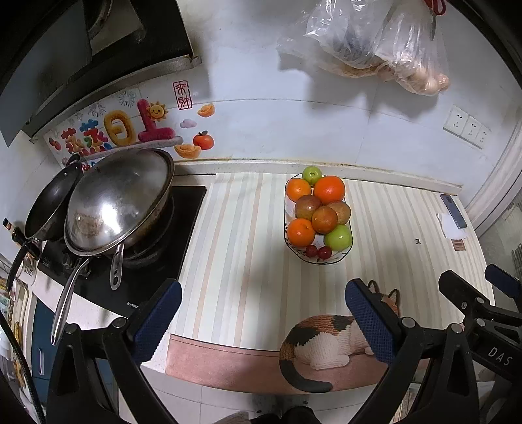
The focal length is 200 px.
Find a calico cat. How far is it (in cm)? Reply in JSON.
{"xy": [323, 342], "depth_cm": 32.0}
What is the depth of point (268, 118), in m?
0.454
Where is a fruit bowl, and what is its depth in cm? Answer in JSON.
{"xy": [339, 255], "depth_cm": 40.2}
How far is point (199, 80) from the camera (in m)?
0.366
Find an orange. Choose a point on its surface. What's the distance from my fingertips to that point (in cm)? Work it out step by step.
Where the fingertips would meet: pixel (262, 273), depth ≈ 13.1 cm
Orange: pixel (299, 231), depth ≈ 40.3 cm
Ahead = object depth − fingertip depth = 40.3 − 13.1 = 27.2 cm
Right of the fingertips ≈ 7.6 cm
Down from the fingertips ≈ -1.4 cm
Straight-line distance = √(ahead² + right² + down²) = √(27.2² + 7.6² + (-1.4)²) = 28.3 cm
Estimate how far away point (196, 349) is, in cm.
31.5
